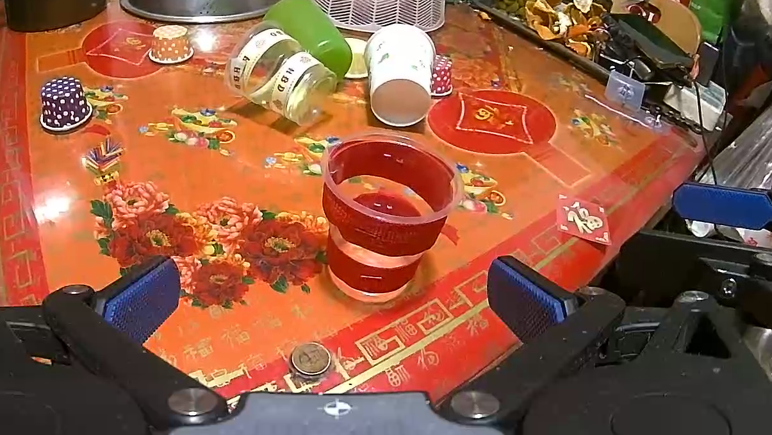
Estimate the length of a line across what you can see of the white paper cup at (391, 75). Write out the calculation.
Real span ≈ 5.5 cm
Edge pixels: (368, 75), (432, 75)
Span in pixels = 432 − 368 = 64 px
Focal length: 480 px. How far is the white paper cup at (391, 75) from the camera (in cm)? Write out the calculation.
Distance from the camera = focal length × real span / span in pixels = 480 × 5.5 / 64 = 41.2 cm
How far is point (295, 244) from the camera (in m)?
0.296
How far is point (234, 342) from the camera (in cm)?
23.4
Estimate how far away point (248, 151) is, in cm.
36.9
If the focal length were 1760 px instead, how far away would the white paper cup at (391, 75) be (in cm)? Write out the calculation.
Distance from the camera = focal length × real span / span in pixels = 1760 × 5.5 / 64 = 151.2 cm
